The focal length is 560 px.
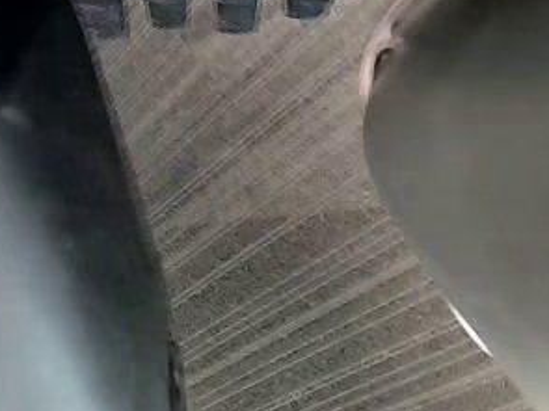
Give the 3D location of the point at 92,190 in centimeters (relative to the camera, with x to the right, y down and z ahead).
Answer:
(-2.0, -0.2, 6.1)

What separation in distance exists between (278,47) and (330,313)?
1.262 feet

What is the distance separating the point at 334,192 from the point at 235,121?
160 mm

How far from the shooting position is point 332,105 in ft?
2.339

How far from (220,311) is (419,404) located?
11.94 inches

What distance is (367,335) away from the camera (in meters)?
0.843

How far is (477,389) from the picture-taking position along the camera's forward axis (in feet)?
2.724

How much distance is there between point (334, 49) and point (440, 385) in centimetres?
48.0

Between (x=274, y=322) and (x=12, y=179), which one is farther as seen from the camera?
(x=274, y=322)

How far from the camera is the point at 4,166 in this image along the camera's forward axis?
50 millimetres

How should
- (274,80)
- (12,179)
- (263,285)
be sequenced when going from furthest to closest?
(263,285)
(274,80)
(12,179)

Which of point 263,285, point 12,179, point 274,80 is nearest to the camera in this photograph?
point 12,179

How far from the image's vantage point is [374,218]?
764 mm

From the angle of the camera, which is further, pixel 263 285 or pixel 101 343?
pixel 263 285

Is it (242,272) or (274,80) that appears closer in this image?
(274,80)

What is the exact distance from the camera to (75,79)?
0.195ft

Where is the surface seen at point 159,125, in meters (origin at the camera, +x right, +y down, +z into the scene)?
(-0.166, -0.115, 0.801)

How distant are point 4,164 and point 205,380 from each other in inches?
38.15

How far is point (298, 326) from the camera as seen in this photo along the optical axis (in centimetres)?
87.1

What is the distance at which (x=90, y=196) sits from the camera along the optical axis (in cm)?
6.1

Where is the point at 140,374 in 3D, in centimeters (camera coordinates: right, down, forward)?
(-1.7, 2.1, 7.1)

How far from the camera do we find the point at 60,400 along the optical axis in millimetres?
62

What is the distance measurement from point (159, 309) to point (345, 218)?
27.84 inches
